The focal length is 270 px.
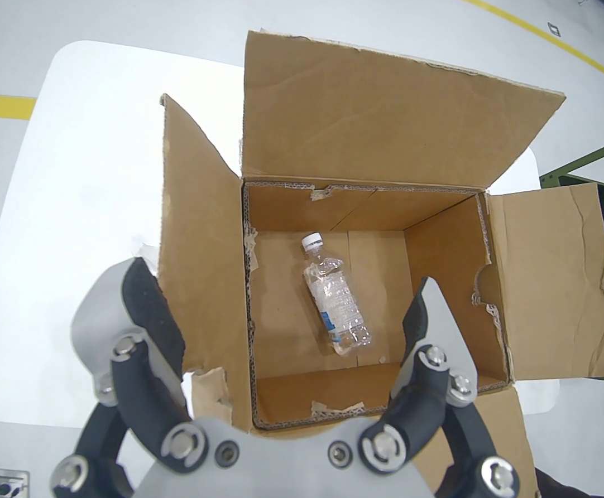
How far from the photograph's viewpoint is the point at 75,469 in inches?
2.26

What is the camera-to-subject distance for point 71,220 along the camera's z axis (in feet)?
1.15

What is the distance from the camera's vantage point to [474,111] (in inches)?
10.22

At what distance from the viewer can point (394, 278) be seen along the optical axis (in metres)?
0.46

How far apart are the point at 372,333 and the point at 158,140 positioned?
1.499ft

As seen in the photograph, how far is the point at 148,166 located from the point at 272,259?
0.24m

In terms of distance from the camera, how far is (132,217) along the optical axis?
0.37m

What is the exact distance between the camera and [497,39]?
186.4cm

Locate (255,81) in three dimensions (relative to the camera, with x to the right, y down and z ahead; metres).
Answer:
(-0.035, -0.125, 0.201)

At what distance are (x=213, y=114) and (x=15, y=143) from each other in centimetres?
102.1

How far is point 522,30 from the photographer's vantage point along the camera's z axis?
201.2cm

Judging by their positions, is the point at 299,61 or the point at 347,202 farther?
the point at 347,202

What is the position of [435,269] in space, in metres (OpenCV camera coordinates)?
(0.206, 0.031, 0.419)

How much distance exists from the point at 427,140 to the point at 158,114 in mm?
398

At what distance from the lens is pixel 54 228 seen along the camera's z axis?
34.1 cm

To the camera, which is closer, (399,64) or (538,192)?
(399,64)

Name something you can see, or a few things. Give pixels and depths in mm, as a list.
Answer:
- bottle (336,304): 382 mm

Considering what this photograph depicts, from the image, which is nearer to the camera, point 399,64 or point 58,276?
point 399,64
